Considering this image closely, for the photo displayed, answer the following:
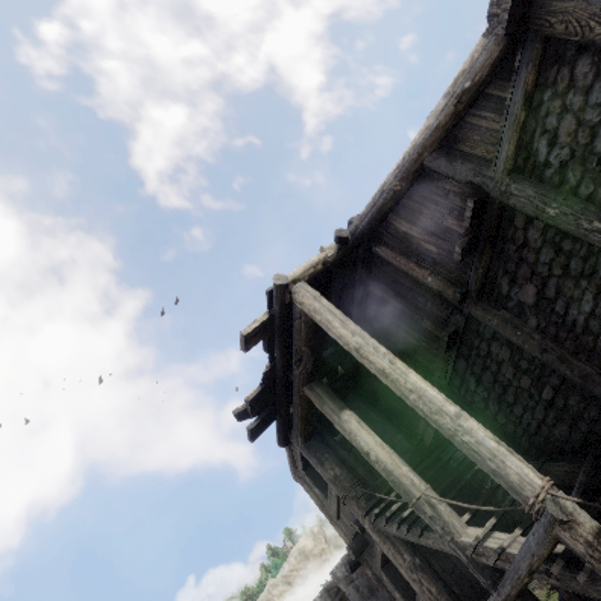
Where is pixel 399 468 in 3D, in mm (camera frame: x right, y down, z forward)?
(1787, 2864, 8800)

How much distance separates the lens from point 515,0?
16.3ft

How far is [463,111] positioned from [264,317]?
508 cm

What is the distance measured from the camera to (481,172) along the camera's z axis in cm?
694

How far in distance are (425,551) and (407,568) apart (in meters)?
0.50

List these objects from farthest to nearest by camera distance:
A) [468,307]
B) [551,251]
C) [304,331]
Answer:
[304,331], [468,307], [551,251]

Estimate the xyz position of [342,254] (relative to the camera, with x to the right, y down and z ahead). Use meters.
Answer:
(0.91, -1.00, 9.97)

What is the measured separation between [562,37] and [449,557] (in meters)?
9.39

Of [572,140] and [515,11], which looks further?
[572,140]

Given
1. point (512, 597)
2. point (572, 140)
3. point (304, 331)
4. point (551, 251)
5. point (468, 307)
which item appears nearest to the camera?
point (572, 140)

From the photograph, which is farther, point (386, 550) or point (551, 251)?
point (386, 550)

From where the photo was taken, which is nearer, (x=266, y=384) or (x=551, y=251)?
(x=551, y=251)

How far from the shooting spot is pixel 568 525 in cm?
572

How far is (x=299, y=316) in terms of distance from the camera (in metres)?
9.07

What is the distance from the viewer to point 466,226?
7.20 m

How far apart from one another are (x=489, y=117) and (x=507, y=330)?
137 inches

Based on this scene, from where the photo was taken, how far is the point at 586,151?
561 centimetres

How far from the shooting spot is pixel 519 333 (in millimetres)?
7738

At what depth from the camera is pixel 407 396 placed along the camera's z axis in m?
7.26

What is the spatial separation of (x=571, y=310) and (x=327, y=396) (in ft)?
16.2

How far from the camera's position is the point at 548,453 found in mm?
8370

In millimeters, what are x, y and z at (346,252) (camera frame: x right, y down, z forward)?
(1010, -1039, 10057)

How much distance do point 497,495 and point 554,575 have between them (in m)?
4.15
